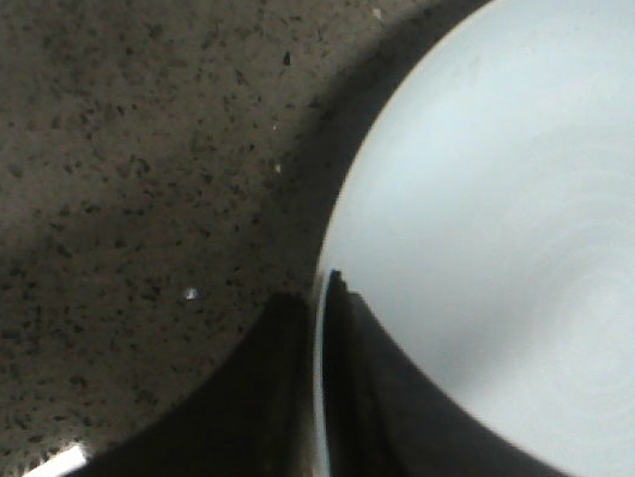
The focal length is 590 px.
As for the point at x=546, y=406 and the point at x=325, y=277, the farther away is the point at x=546, y=406.
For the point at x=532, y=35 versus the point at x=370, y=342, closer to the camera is the point at x=370, y=342.
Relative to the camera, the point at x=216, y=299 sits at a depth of 149 millimeters.
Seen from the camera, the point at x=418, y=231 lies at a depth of 157 millimeters.
